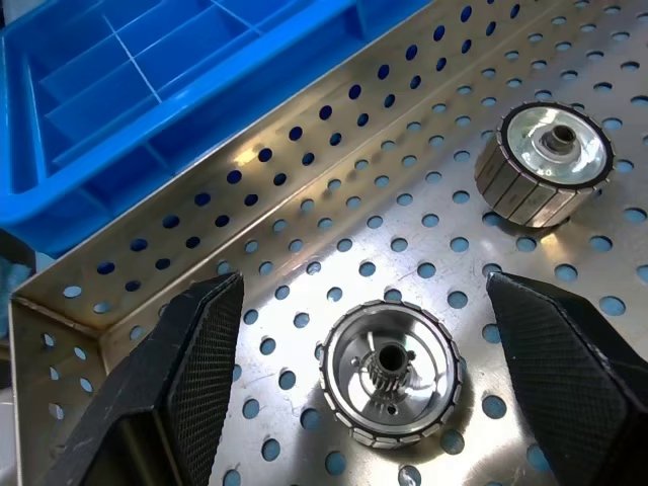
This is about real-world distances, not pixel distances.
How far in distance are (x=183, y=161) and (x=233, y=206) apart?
26mm

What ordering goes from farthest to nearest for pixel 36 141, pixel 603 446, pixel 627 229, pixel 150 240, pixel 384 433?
1. pixel 36 141
2. pixel 150 240
3. pixel 627 229
4. pixel 384 433
5. pixel 603 446

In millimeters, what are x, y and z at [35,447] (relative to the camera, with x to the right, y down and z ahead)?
(-77, 55, 110)

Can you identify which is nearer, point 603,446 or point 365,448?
point 603,446

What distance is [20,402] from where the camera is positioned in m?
0.12

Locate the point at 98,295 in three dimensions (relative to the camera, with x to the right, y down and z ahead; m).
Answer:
(-0.083, 0.018, 0.152)

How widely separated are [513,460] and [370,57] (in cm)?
14.0

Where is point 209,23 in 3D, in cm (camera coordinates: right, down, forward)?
(-6.1, -12.5, 22.3)

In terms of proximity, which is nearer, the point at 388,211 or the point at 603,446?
the point at 603,446

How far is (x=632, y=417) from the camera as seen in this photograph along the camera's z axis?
5.6cm

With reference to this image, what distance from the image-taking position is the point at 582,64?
164 millimetres

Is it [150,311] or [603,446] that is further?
[150,311]

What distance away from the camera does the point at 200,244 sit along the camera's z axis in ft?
0.54

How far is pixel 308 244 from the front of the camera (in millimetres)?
158

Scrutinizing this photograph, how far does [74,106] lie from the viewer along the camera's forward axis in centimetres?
21.1

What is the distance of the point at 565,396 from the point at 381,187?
0.11m

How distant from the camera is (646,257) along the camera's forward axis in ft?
0.39

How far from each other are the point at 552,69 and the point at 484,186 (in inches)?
3.18

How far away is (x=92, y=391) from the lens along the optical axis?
0.462ft

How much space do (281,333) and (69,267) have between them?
78 mm

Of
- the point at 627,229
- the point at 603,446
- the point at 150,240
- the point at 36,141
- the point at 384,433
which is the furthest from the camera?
the point at 36,141

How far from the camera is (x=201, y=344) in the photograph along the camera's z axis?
7.1 cm

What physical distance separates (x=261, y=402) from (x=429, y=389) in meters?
0.05
